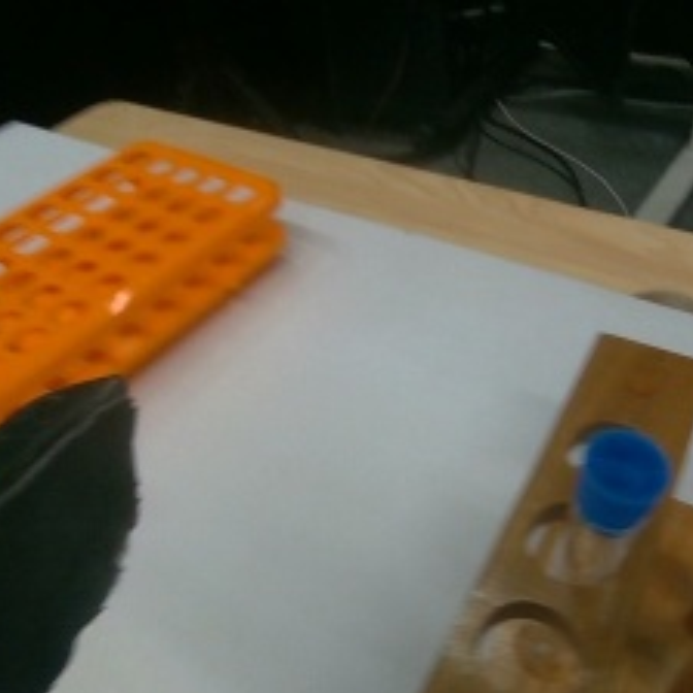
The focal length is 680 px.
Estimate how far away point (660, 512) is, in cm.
16.6
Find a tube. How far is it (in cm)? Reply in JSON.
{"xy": [614, 493], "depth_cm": 12.5}
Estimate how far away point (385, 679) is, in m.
0.227
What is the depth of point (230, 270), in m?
0.364
